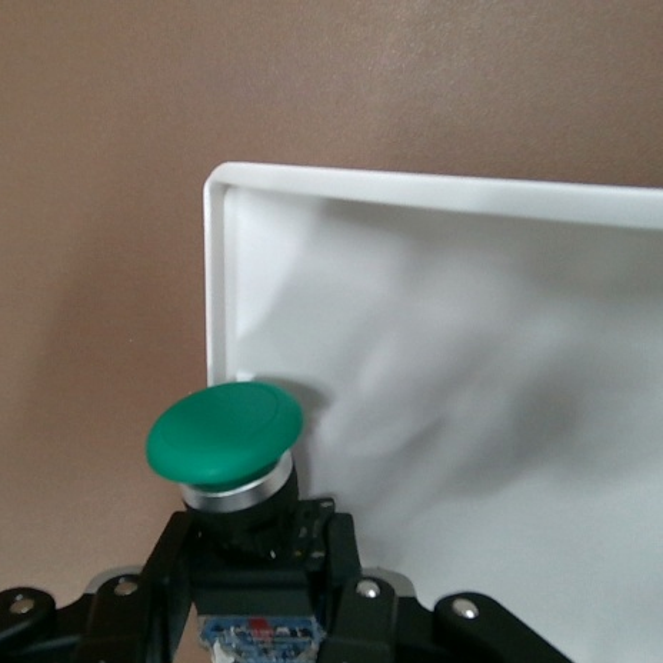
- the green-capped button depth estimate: 13.0 centimetres.
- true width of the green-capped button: 3.7 centimetres.
